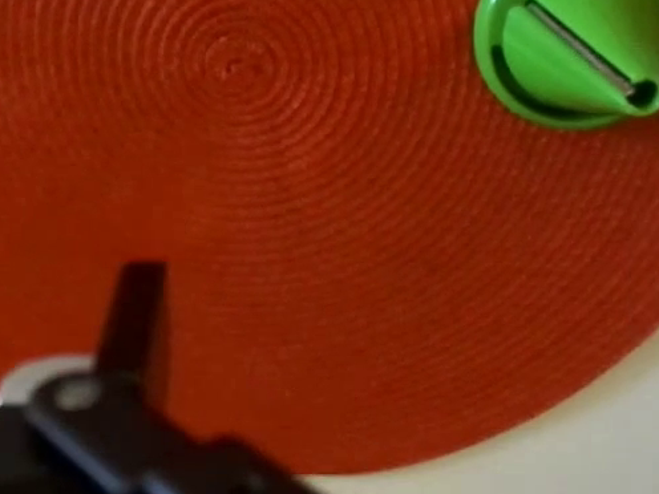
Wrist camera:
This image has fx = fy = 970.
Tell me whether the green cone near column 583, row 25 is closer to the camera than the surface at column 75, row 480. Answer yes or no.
no
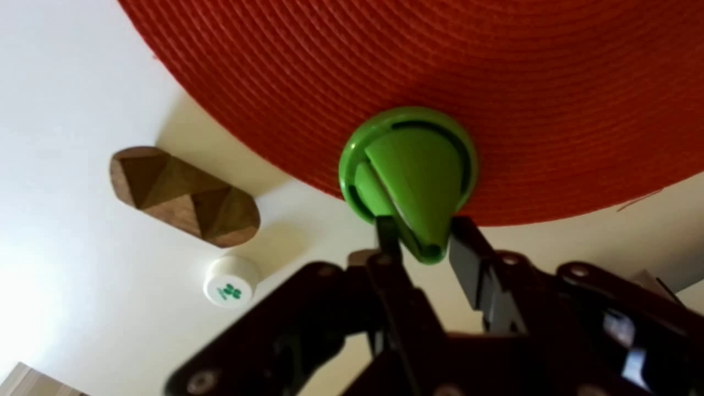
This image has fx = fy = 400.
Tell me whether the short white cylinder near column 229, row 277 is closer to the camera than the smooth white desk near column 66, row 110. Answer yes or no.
no
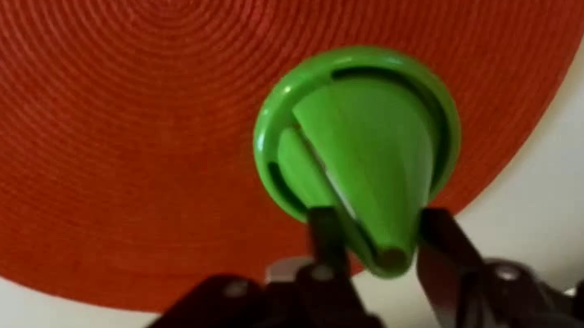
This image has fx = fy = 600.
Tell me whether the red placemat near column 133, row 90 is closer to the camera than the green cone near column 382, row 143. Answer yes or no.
no
